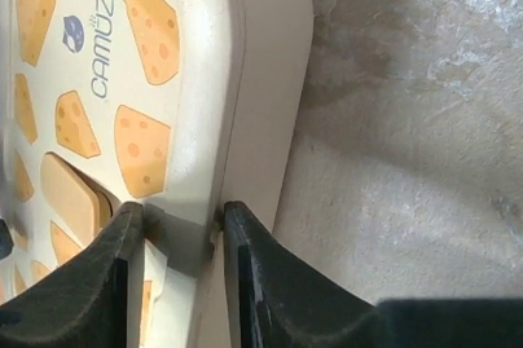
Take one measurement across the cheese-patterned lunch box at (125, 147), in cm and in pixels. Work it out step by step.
Physical span ≈ 9.6 cm
Edge pixels: (1, 124), (281, 178)
Span in pixels = √((281 - 1)² + (178 - 124)²) = 285 px
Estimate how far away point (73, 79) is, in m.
0.157
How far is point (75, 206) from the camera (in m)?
0.166
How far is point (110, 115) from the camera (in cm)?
14.7
